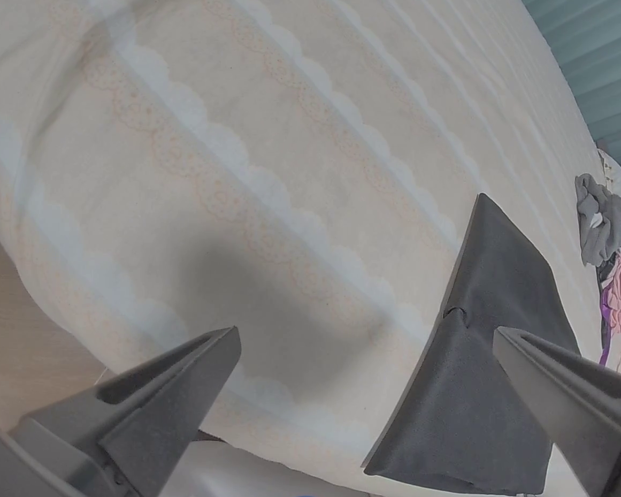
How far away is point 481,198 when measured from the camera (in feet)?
0.678

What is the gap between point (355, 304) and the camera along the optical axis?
5.98 inches

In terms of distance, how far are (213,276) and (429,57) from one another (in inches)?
10.22

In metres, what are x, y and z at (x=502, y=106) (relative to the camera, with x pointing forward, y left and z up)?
(0.272, -0.245, 0.180)

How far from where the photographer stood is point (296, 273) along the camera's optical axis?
0.139 meters

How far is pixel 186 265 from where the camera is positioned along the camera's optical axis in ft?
0.386

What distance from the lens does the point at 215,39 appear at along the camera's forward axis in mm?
125

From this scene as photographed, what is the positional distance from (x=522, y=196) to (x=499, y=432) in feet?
0.846

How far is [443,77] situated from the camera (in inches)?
8.42

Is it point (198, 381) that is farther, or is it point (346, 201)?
point (346, 201)

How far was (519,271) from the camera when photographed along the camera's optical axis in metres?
0.216

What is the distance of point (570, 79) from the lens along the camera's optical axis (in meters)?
0.864

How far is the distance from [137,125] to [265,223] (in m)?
0.074

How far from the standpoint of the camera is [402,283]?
6.63 inches

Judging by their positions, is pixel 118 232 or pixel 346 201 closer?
pixel 118 232

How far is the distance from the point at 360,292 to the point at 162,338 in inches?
3.92

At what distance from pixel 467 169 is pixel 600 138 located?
1.813 m

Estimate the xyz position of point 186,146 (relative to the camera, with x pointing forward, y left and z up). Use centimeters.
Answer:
(11.9, 5.8, 4.4)

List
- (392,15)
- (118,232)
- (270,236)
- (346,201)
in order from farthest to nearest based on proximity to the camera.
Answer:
(392,15)
(346,201)
(270,236)
(118,232)

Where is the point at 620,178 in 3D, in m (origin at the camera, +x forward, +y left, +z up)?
(0.727, -1.366, 0.255)

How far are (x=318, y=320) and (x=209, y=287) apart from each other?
2.16 inches

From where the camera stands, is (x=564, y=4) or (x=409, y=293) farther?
(x=564, y=4)

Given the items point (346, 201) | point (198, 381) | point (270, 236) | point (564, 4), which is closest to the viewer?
point (198, 381)
